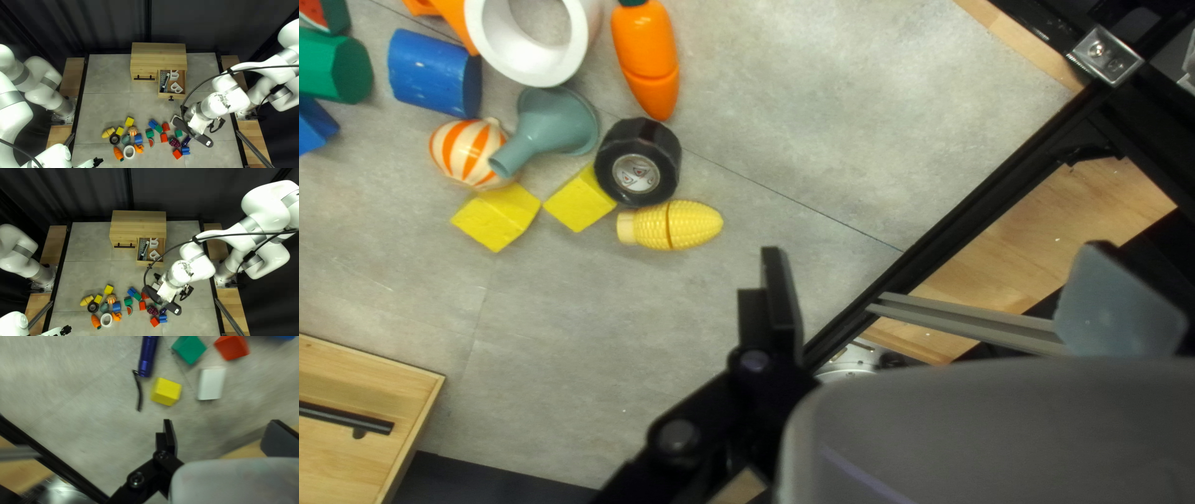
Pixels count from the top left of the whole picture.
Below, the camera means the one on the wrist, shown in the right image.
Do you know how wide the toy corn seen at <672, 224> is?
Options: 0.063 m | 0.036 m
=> 0.036 m
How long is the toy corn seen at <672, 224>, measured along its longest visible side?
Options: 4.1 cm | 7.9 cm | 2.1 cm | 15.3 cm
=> 7.9 cm
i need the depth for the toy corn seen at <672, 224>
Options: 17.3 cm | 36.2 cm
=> 36.2 cm
